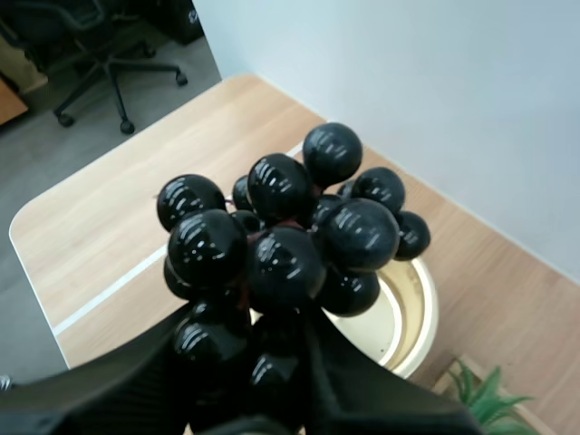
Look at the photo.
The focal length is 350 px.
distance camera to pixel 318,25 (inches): 15.1
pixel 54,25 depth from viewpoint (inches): 57.7
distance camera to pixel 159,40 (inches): 85.6
